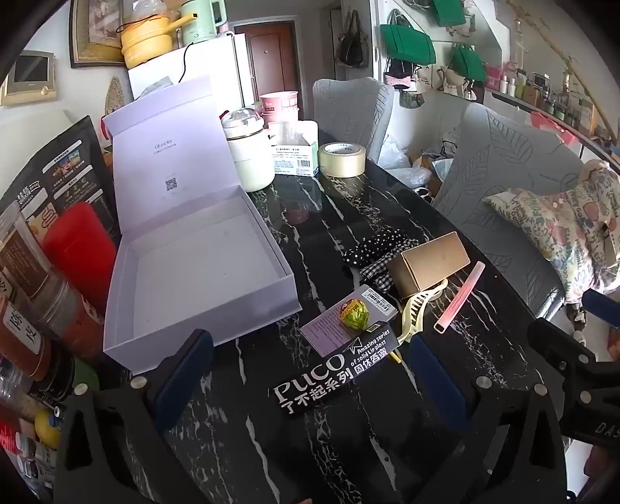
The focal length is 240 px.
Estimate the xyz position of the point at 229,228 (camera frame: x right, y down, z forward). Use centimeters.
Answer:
(-12.8, -5.4, 36.6)

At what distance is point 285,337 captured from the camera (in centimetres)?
23.6

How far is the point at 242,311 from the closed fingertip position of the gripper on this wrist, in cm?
10.7

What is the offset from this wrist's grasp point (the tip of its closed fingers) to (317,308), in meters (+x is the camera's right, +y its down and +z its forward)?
(0.010, 0.015, 0.128)

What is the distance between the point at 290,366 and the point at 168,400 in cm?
16.4

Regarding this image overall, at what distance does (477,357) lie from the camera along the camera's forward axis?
0.192 metres

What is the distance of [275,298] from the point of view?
0.741ft

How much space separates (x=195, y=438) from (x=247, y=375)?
0.087 m

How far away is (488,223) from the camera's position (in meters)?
0.398

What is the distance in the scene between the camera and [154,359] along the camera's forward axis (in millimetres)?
201

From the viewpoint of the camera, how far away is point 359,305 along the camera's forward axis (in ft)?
0.682

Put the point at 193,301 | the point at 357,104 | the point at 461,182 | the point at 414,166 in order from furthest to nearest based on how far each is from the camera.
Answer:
the point at 414,166 → the point at 357,104 → the point at 461,182 → the point at 193,301

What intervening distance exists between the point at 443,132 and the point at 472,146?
75.22 inches

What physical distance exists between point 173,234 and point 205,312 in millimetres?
225

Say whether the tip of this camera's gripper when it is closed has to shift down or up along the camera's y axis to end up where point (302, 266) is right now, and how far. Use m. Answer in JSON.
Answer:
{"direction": "up", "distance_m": 0.030}

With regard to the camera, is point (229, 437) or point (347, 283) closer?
point (229, 437)

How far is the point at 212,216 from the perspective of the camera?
14.47 inches

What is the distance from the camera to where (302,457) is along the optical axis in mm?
150

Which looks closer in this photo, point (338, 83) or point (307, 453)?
point (307, 453)

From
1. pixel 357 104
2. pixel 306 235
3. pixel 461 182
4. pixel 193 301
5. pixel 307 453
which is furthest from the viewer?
pixel 357 104

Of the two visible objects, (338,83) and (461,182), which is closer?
(461,182)

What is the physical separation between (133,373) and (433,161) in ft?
6.811

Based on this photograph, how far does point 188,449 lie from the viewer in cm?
14.9

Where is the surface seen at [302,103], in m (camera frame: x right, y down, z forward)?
(-0.099, -2.526, 3.169)

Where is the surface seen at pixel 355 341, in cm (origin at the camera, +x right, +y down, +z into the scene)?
(3.9, 6.6, 18.9)

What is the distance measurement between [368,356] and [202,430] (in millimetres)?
170

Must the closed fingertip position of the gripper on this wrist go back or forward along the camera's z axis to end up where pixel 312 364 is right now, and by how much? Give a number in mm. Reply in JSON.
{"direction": "forward", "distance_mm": 82}
